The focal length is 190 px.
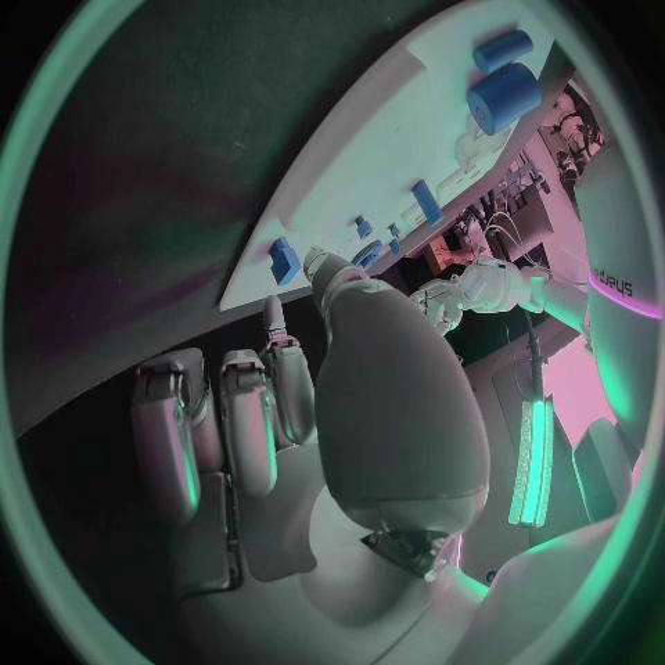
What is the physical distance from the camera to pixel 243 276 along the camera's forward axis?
0.496 feet

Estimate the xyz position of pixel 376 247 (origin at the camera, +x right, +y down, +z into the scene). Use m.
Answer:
(0.083, -0.112, 0.296)

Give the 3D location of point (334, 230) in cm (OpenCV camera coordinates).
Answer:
(0.7, -7.1, 15.7)

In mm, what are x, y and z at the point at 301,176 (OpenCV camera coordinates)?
(-13, -67, 88)

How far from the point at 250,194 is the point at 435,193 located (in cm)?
27.0

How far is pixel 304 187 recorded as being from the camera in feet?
0.297

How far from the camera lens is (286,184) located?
93mm

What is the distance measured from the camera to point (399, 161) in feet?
0.339

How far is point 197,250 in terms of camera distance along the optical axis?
100 millimetres

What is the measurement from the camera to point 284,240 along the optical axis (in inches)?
5.45

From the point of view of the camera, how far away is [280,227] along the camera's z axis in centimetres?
12.6

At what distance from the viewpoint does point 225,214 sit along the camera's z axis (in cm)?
9.2

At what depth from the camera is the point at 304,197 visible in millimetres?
93
